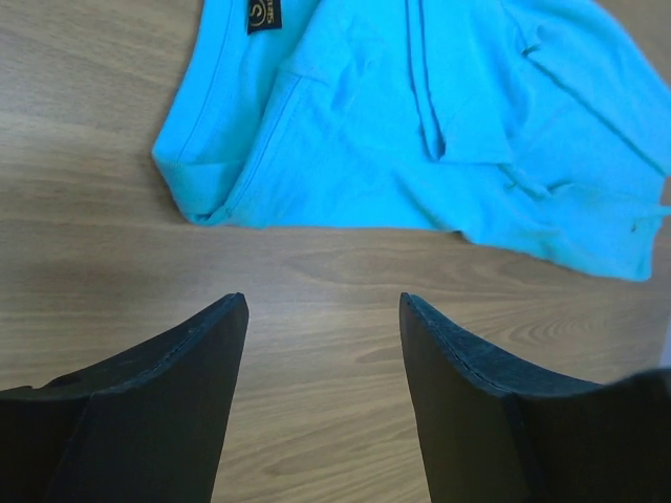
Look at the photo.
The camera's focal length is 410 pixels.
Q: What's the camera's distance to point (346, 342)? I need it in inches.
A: About 11.0in.
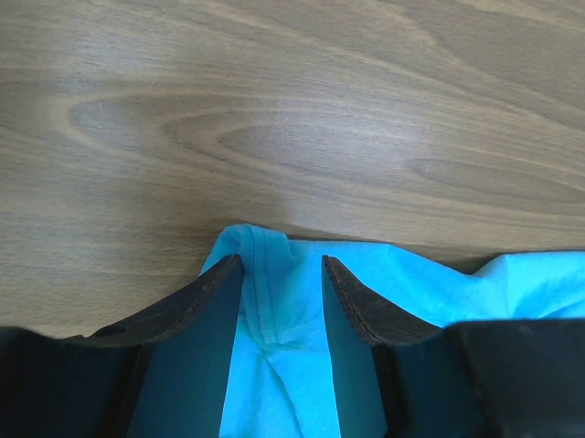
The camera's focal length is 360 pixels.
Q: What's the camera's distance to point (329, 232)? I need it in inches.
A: About 7.2in.
